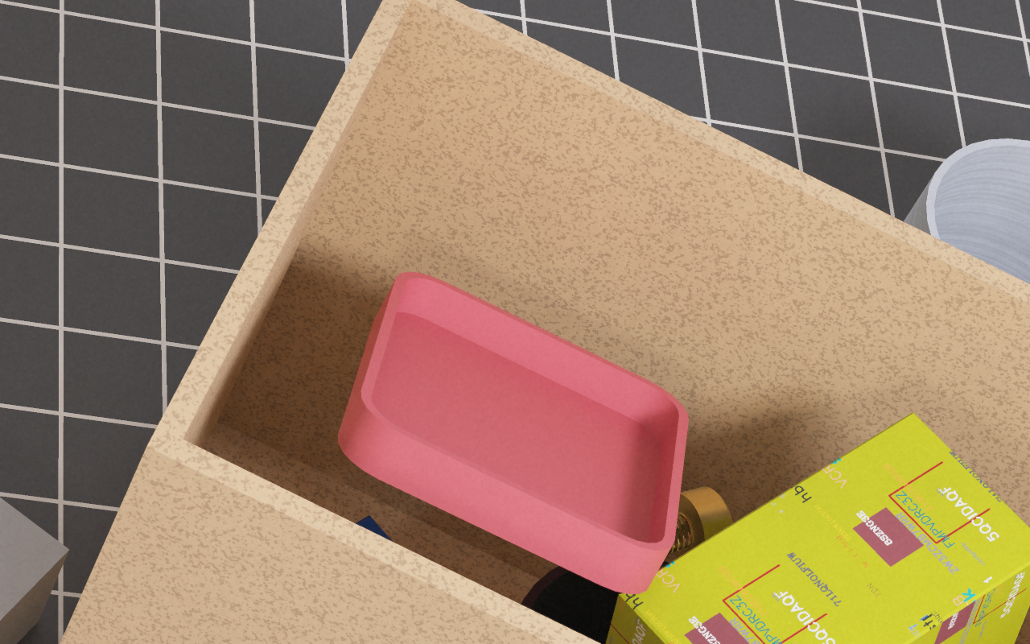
How big is the depth gap between the surface at <121, 282> and the surface at <172, 511>?
A. 301 mm
B. 584 mm
A

What's the camera's distance to the tray at <518, 433>?
A. 1161 mm
B. 711 mm
A

How far does the surface at <831, 571> lie from the point of view of this shot?
A. 7152 mm
B. 1133 mm
C. 3869 mm
D. 2094 mm
B

how far away is the surface at <566, 48> from the camera in this shot
A. 3261 mm
B. 1491 mm
B

How far is the surface at <660, 439> from me, looking through this camera?
A. 5747 mm
B. 2627 mm
C. 1201 mm
D. 549 mm
C

Estimate the distance from the camera to the surface at <812, 460>.
A. 586 mm
B. 274 mm
C. 1251 mm
C

Does the surface at <811, 503> sit beyond the 2000 mm mark from the camera?
A. No
B. Yes
A

